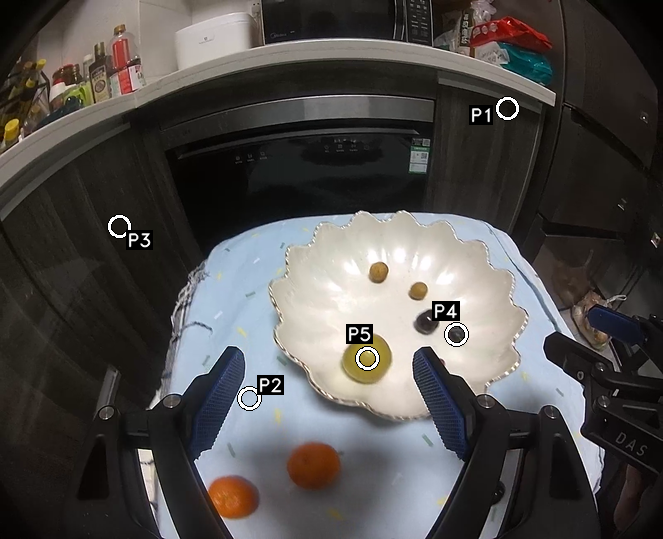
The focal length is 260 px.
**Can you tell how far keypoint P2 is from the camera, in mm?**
239 mm

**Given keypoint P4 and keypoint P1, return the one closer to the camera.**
keypoint P4

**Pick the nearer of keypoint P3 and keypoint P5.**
keypoint P5

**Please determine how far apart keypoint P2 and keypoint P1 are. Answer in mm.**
721 mm

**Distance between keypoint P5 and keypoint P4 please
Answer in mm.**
119 mm

